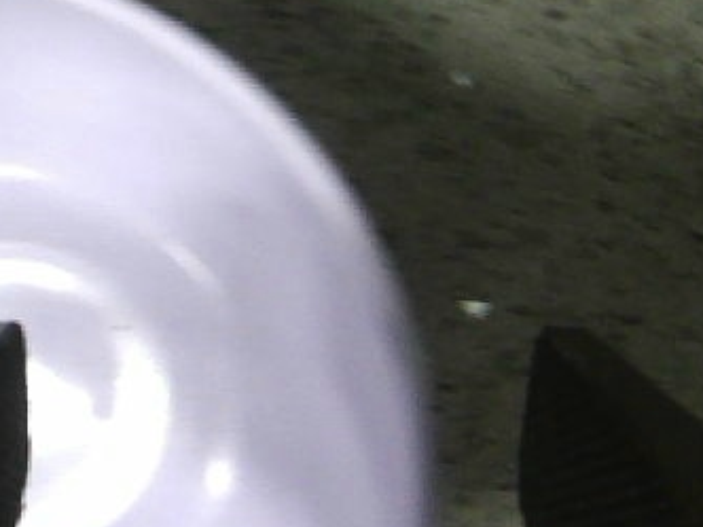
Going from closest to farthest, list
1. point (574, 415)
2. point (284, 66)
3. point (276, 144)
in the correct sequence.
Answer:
point (574, 415) < point (276, 144) < point (284, 66)

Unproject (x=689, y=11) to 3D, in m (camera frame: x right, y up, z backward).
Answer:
(0.058, 0.043, -0.181)

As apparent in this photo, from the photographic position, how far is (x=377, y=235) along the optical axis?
18.0 centimetres

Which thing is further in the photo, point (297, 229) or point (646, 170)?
point (646, 170)

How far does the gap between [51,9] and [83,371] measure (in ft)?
0.22

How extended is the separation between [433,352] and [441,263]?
1.5 cm

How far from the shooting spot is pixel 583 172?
0.600 feet

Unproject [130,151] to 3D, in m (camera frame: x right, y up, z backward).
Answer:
(-0.034, 0.017, -0.159)

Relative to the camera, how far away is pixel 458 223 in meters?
0.18

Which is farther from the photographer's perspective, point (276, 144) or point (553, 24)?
point (553, 24)

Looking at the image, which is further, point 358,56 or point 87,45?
point 358,56

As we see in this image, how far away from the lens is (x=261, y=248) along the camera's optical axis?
0.15 meters

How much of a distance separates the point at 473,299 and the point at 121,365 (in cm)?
6.0

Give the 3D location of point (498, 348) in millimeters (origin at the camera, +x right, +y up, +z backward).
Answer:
(25, -14, -185)

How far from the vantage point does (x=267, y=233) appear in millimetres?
149

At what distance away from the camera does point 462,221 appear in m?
0.18

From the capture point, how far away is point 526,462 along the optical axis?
4.95 inches

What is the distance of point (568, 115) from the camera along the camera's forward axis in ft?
0.60

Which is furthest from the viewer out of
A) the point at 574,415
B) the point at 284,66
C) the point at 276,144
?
the point at 284,66

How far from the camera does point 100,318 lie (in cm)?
17.2

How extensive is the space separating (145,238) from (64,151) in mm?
19

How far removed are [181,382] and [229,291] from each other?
1.8 centimetres
